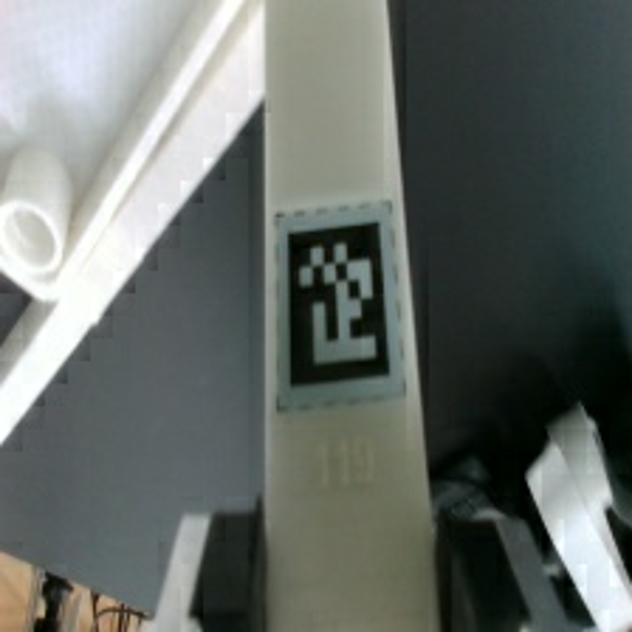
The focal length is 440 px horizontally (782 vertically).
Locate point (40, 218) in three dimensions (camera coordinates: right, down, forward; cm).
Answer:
(-16.4, -3.1, 26.3)

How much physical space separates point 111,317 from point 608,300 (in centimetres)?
40.1

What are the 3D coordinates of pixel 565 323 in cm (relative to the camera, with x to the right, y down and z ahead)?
(21.3, 0.6, 38.8)

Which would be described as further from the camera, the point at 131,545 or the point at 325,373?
the point at 131,545

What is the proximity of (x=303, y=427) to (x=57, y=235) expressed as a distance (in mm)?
228

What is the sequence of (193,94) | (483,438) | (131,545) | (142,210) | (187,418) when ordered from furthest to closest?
(131,545) > (483,438) > (187,418) > (142,210) > (193,94)

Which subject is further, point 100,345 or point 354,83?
point 100,345

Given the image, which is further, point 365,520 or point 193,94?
point 193,94

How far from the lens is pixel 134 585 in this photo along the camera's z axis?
569 millimetres

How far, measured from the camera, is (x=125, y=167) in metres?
0.24

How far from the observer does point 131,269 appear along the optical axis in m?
0.27

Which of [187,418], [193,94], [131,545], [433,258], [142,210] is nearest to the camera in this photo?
[193,94]

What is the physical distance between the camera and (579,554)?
37.7 cm

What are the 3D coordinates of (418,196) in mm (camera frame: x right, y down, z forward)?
(68, -44, 307)

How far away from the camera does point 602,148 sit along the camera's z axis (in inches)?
11.85

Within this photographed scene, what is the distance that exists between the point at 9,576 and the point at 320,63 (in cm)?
318.8

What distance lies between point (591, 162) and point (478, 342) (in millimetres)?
121

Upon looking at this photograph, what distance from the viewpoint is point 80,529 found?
0.49 meters

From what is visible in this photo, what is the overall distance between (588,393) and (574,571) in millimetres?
111

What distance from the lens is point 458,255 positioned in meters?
0.34

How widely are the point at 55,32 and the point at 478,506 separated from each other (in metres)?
0.46

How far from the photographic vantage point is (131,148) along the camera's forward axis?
238 millimetres

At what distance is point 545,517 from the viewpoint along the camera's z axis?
383mm
